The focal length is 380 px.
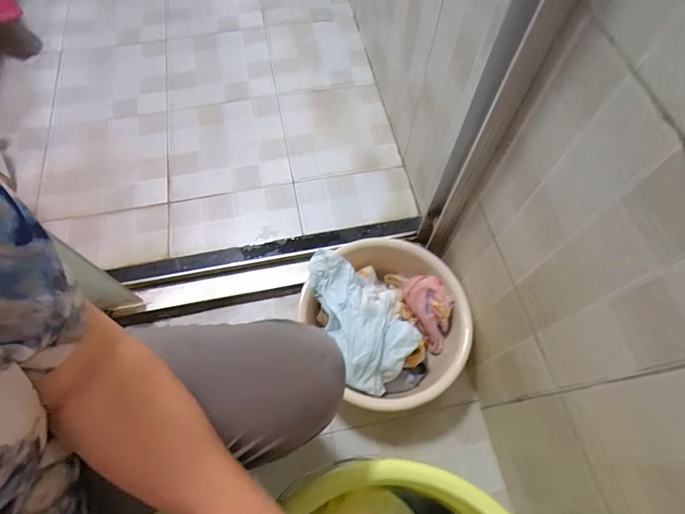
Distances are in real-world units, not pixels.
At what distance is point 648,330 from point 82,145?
1.18 metres

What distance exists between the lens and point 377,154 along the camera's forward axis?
3.208 feet

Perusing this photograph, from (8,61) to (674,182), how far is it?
4.934ft

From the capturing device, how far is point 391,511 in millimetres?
515

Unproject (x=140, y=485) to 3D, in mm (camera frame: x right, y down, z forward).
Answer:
(-153, 173, 291)

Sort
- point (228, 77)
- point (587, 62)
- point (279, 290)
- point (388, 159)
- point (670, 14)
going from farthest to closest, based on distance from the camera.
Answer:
point (228, 77), point (388, 159), point (279, 290), point (587, 62), point (670, 14)

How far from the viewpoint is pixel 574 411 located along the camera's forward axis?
471 millimetres

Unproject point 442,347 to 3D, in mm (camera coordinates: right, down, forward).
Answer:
(199, 181, 766)

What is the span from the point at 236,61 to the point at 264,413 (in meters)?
1.08

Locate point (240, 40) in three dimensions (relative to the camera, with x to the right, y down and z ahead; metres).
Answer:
(-0.305, -0.645, 1.145)

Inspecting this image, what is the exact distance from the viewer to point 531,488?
2.211 ft

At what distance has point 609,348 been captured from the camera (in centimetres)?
39.8

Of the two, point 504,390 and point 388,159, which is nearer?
point 504,390

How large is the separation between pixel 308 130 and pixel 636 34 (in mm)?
794

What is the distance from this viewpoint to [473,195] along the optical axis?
0.65 m

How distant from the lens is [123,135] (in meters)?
1.00

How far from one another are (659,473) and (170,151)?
3.555 ft

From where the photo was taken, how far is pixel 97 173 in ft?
3.03

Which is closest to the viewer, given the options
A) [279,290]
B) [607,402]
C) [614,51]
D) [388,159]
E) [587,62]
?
[614,51]

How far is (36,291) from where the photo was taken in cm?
23.0

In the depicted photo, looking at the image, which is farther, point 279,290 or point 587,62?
point 279,290

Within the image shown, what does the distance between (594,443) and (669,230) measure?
0.28m
